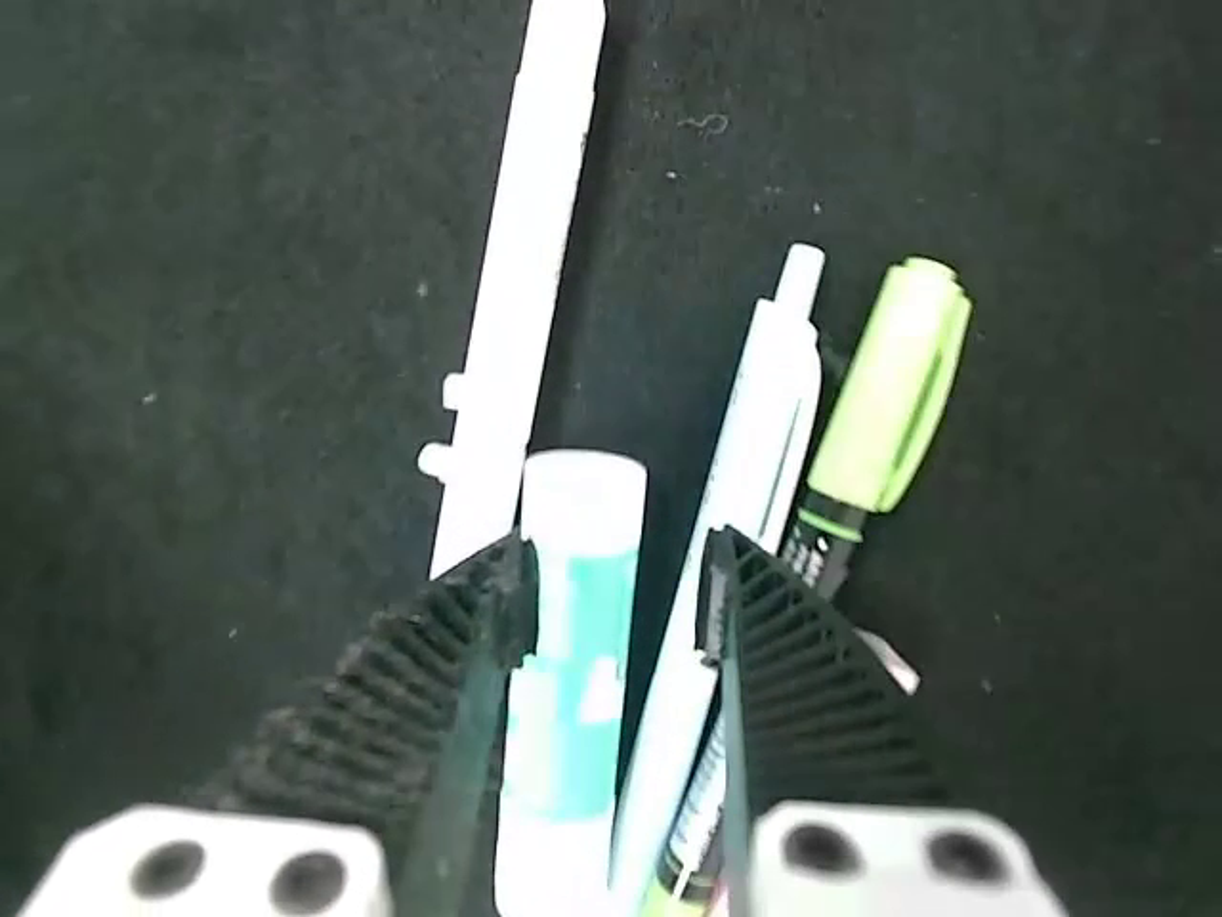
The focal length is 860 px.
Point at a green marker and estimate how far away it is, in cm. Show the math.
Pixel: (902, 371)
Edges: (832, 410), (926, 447)
Apparent size = √((926 - 832)² + (447 - 410)²) = 101 px
Real size ≈ 1.7 cm
Distance = focal length · real size / apparent size = 860 · 1.7 / 101 = 14.5 cm
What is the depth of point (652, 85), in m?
0.14
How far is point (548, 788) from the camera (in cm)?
13.7
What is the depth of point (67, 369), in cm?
15.3
